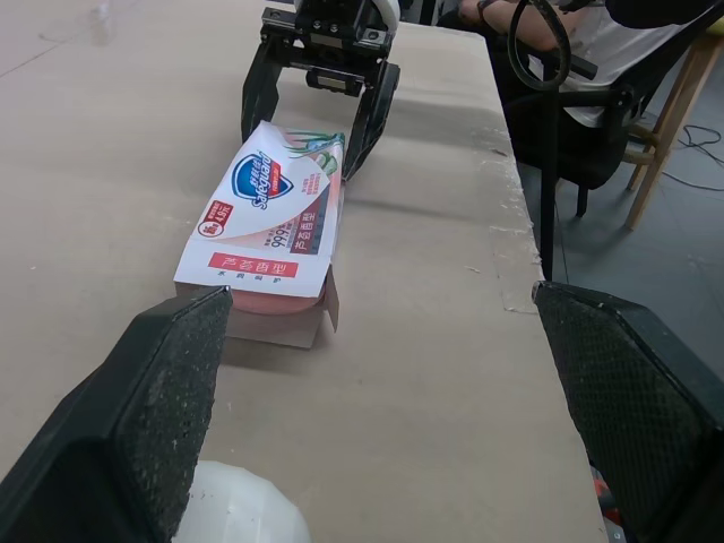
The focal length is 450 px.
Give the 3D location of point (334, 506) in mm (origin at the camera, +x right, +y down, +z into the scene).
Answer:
(-10, 82, 152)

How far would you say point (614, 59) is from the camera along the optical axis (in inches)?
35.40

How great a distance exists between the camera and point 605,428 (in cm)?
7.5

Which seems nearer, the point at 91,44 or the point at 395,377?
the point at 395,377

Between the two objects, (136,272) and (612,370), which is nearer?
(612,370)

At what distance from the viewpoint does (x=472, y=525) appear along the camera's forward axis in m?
0.154

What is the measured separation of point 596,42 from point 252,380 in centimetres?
101.3

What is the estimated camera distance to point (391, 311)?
221mm

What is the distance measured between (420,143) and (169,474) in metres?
0.327

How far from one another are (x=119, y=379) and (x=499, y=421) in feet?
0.527

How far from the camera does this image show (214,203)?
212 millimetres

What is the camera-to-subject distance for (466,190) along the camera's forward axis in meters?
0.315

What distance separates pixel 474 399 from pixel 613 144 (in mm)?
986

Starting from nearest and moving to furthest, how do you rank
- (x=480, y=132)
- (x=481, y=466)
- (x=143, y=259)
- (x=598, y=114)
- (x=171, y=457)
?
(x=171, y=457) < (x=481, y=466) < (x=143, y=259) < (x=480, y=132) < (x=598, y=114)

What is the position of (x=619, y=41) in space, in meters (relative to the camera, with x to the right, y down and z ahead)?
(0.520, -0.462, 0.887)

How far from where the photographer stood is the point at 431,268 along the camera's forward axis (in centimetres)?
25.0

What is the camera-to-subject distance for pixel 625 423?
7.0cm

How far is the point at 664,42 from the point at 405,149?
2.849ft

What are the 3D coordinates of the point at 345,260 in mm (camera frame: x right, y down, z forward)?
(-9, -5, 244)

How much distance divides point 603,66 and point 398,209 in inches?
34.16

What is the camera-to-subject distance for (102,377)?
0.062 meters

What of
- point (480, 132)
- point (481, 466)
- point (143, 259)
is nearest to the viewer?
point (481, 466)

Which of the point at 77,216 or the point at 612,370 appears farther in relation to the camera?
the point at 77,216
